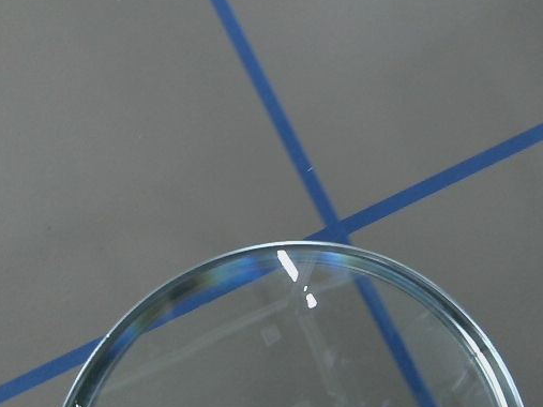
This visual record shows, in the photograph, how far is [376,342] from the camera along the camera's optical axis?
0.290 metres

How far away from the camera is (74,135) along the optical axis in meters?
0.315

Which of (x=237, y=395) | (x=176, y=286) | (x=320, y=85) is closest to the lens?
(x=176, y=286)

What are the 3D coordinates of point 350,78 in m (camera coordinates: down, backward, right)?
(-0.078, -0.312, 0.050)

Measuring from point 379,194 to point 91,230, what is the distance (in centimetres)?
17.9

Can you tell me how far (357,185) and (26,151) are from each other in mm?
207

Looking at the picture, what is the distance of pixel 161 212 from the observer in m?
0.309

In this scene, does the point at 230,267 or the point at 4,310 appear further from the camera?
the point at 4,310

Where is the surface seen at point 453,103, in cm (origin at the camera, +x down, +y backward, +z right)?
(-6.3, -30.8, 11.4)

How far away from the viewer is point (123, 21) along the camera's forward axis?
12.65 inches

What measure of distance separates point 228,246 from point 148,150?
78 mm

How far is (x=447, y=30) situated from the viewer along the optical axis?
0.313 metres

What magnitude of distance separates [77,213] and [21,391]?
0.111m

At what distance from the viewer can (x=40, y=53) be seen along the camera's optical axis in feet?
1.055

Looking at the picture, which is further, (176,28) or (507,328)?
(176,28)

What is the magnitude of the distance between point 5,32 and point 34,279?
0.520ft

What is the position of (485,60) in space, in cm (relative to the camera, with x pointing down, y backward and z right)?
(-9.0, -31.0, 13.5)

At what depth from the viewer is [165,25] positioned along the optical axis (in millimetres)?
320

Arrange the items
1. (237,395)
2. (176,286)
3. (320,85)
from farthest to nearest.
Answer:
1. (320,85)
2. (237,395)
3. (176,286)

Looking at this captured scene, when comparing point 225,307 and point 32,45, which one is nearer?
point 225,307

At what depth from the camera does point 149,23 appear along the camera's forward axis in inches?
12.62

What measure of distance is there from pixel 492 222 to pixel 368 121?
0.098 meters

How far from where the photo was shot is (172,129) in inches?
12.33
